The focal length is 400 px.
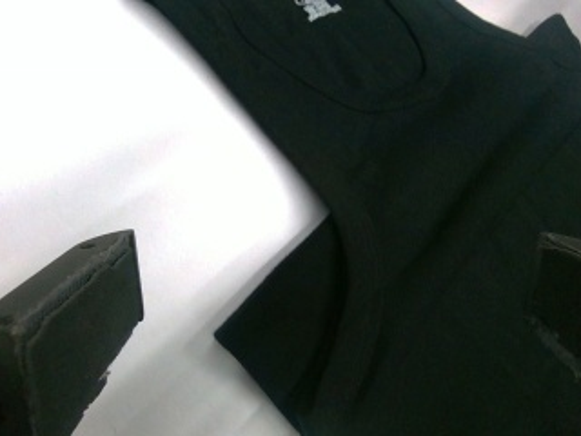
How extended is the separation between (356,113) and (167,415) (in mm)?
179

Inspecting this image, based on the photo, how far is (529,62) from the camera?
294mm

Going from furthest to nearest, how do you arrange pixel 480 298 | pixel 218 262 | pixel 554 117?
pixel 554 117 > pixel 480 298 > pixel 218 262

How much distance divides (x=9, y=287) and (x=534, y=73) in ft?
1.15

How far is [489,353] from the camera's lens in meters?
0.19

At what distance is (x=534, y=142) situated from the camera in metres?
0.26

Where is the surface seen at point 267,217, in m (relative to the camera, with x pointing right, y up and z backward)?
(-0.011, 0.000, -0.192)

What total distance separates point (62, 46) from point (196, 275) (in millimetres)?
136

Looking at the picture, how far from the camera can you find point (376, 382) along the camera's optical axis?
0.17 m

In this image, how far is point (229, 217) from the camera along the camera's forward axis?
18.7cm

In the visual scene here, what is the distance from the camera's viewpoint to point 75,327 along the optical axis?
6.5cm

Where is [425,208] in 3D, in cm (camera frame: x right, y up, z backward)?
(7.4, 0.5, -21.5)

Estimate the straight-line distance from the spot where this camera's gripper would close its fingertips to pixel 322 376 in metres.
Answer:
0.08

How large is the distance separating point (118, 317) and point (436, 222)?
0.579 ft

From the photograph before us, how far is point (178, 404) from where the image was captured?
5.99 inches

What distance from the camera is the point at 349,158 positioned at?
0.21m

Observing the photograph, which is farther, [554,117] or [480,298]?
[554,117]

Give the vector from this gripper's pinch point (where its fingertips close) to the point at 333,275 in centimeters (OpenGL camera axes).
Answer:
(0.8, -1.9, -7.2)

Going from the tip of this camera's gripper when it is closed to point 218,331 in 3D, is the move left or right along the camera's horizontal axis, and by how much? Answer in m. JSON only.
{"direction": "left", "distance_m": 0.040}

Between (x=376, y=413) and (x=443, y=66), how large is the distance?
0.733 ft

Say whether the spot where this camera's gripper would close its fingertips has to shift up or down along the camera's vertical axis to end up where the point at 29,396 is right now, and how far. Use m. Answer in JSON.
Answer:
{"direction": "down", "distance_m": 0.018}

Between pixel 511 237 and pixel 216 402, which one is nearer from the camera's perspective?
pixel 216 402

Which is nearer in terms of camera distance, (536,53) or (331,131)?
(331,131)

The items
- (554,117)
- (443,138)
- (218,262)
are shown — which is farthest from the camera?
(554,117)

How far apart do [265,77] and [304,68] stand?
0.03m

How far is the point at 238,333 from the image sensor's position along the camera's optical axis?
6.25 inches

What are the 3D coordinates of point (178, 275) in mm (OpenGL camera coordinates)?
(-48, -25, -171)
